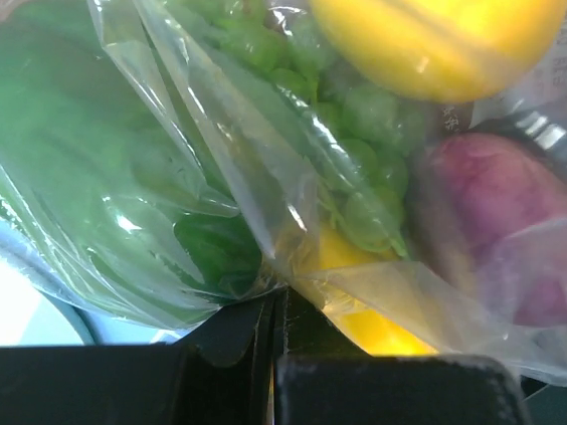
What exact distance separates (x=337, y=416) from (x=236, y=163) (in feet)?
0.288

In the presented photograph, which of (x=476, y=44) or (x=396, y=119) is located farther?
(x=396, y=119)

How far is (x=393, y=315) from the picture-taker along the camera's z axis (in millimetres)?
129

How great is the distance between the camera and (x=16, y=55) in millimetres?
109

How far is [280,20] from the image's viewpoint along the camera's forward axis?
116mm

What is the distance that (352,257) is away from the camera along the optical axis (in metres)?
0.124

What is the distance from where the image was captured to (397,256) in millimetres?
127

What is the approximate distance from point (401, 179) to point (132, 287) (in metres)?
0.088

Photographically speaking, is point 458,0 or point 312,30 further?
point 312,30

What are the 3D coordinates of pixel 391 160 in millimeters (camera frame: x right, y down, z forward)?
(35, -17, 124)

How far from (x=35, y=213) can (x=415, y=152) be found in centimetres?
11.4

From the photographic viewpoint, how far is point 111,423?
0.030 meters

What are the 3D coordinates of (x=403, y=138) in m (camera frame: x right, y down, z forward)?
(0.038, -0.024, 0.123)

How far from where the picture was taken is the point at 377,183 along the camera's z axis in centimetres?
12.3

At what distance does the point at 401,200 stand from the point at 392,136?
21 mm

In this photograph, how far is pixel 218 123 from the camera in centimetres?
11.1

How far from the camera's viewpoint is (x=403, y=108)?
118mm

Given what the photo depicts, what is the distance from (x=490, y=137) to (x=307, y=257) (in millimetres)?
70

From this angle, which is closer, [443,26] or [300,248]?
[443,26]

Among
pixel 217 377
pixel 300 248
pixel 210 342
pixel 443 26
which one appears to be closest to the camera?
pixel 217 377

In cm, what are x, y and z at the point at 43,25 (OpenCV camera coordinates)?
(-6.9, -5.4, 11.4)

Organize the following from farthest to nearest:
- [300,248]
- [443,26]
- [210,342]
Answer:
[300,248] > [443,26] > [210,342]
